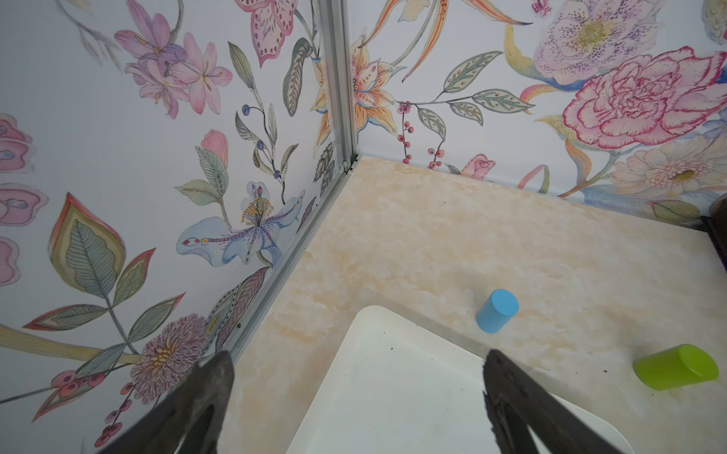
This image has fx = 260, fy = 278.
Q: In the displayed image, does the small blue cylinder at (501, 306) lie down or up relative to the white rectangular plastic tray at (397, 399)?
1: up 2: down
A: 1
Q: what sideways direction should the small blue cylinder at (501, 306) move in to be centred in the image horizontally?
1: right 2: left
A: 2
